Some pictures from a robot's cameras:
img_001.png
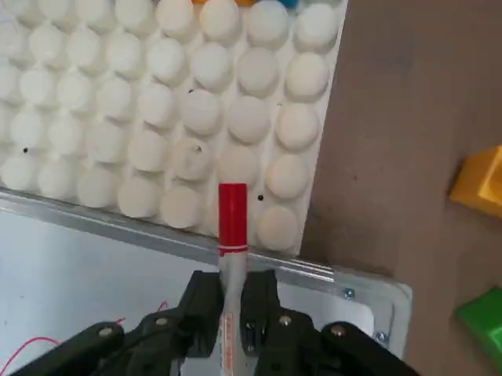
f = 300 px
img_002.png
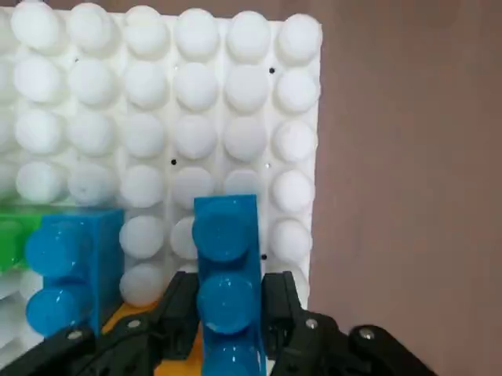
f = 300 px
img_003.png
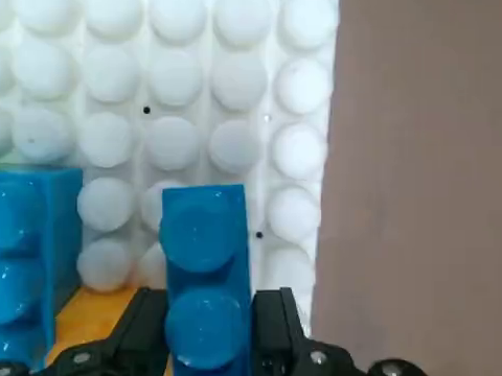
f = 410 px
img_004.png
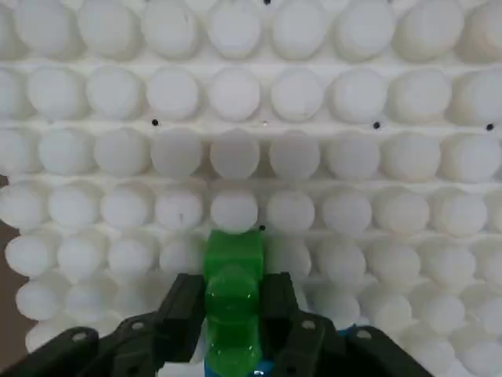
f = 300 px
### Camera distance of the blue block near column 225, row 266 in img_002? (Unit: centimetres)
12.7 centimetres

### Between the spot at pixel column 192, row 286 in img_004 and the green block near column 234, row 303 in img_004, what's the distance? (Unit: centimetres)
2.0 centimetres

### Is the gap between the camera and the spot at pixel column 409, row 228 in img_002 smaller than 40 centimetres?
Yes

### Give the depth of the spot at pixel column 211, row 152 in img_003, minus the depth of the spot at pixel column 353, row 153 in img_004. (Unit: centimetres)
3.8 centimetres

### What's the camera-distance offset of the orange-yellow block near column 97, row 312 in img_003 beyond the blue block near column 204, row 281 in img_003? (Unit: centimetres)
6.4 centimetres

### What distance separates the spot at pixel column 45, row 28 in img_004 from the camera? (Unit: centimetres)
14.8 centimetres

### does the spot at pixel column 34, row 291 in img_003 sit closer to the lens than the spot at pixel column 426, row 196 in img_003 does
Yes

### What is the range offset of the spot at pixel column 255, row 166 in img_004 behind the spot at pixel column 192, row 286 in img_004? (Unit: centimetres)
2.8 centimetres

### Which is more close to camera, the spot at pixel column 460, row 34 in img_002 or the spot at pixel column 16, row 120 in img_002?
The spot at pixel column 16, row 120 in img_002

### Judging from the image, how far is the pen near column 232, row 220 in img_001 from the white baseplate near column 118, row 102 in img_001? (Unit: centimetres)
13.5 centimetres

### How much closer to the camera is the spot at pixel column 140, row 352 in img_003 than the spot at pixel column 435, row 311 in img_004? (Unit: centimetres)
7.7 centimetres

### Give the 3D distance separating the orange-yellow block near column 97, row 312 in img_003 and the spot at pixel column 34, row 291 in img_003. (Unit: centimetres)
3.4 centimetres

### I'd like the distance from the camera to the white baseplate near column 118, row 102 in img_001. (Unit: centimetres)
20.4 centimetres

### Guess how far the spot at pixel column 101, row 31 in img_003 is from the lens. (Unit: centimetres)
18.7 centimetres

